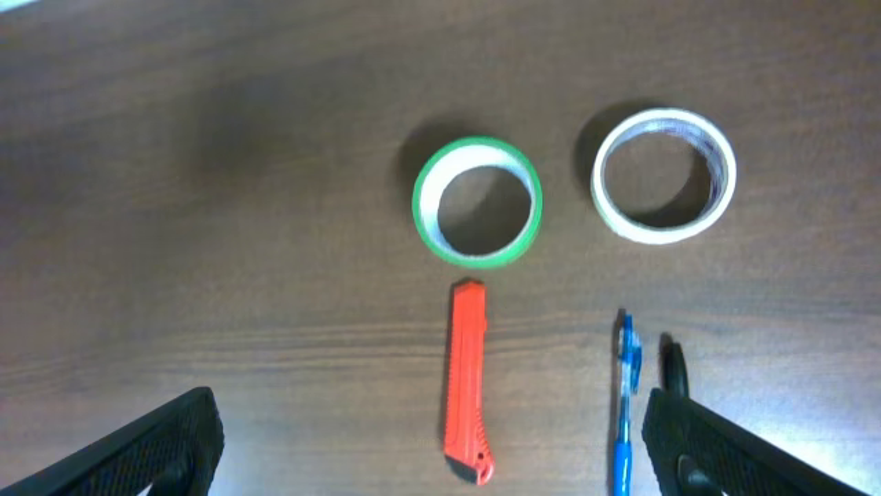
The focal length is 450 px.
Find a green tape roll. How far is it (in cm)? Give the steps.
Pixel: (475, 152)
Edges: (476, 137), (476, 267)
Size in the image = 267 - 137 = 130 px
Actual size ≈ 9.0 cm
Distance = focal length × actual size / size in the image = 450 × 9.0 / 130 = 31.2 cm
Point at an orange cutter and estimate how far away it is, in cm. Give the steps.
Pixel: (465, 447)
Edges: (461, 284), (470, 469)
Size in the image = √((470 - 461)² + (469 - 284)²) = 185 px
Actual size ≈ 13.7 cm
Distance = focal length × actual size / size in the image = 450 × 13.7 / 185 = 33.3 cm
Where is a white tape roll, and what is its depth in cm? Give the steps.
Pixel: (677, 123)
Edges: (592, 177), (735, 177)
Size in the image = 735 - 592 = 143 px
Actual size ≈ 9.1 cm
Distance = focal length × actual size / size in the image = 450 × 9.1 / 143 = 28.6 cm
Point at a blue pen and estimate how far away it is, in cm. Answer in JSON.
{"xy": [628, 338], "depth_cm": 31.9}
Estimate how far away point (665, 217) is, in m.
0.325
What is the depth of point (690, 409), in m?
0.081
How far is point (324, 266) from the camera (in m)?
0.384
